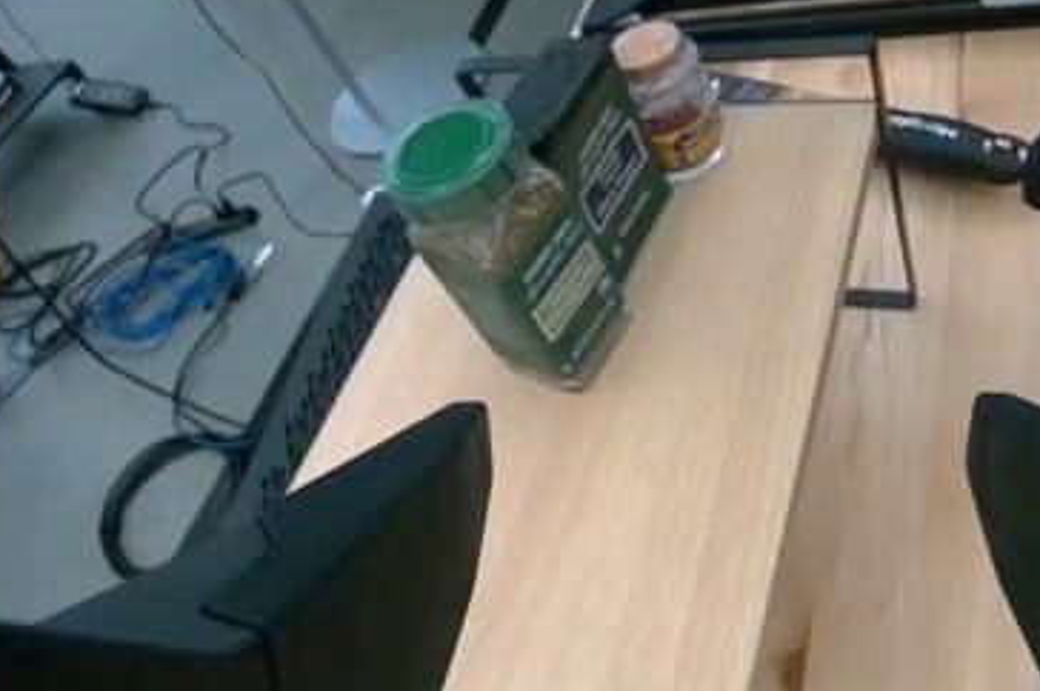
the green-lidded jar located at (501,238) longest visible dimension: 108 mm
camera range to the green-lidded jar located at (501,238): 293 mm
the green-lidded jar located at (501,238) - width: 53 mm
